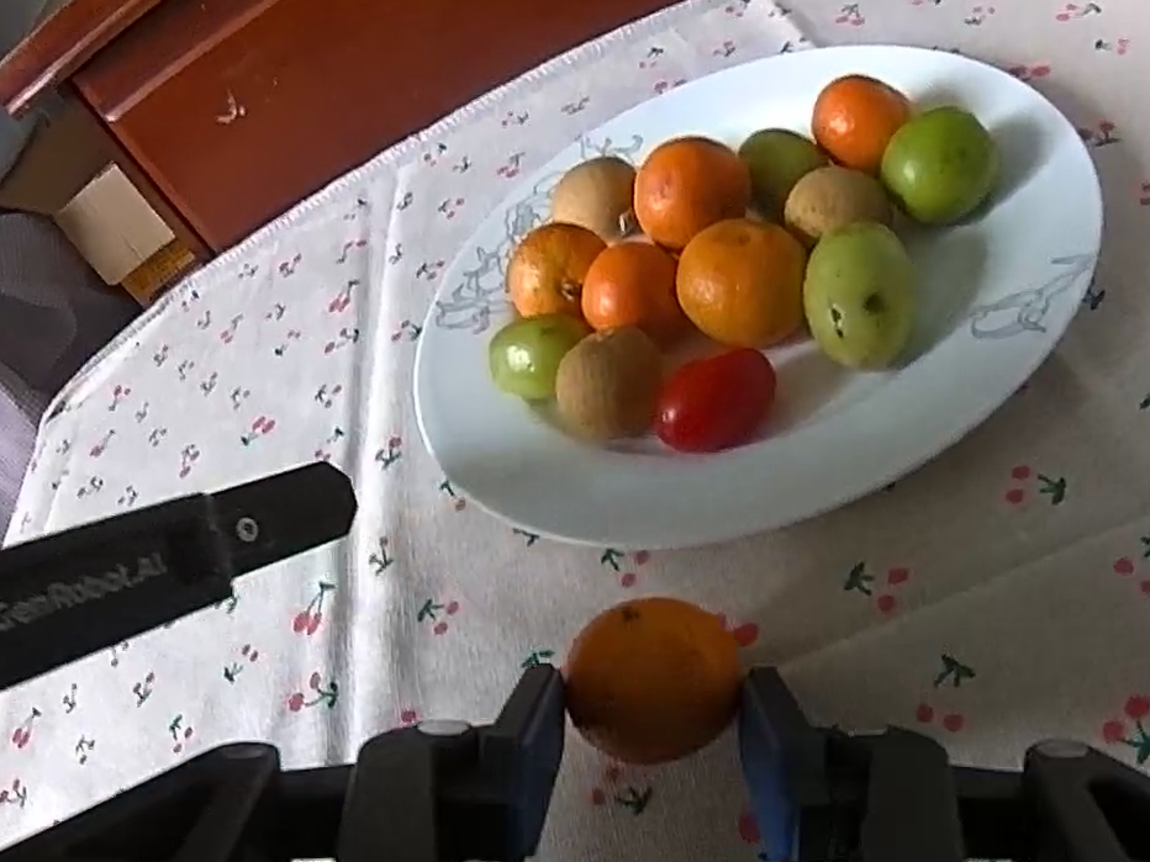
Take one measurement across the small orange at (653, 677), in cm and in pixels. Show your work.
Actual size ≈ 2.6 cm
Endpoints: (638, 599), (670, 762)
Size in pixels = √((670 - 638)² + (762 - 599)²) = 166 px
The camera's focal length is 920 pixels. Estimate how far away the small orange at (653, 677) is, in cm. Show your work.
Distance = focal length × actual size / size in pixels = 920 × 2.6 / 166 = 14.4 cm
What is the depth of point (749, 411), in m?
0.213
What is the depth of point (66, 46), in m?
0.330
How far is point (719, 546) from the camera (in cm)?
20.8
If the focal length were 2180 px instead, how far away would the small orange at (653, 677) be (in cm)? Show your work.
Distance = focal length × actual size / size in pixels = 2180 × 2.6 / 166 = 34.1 cm
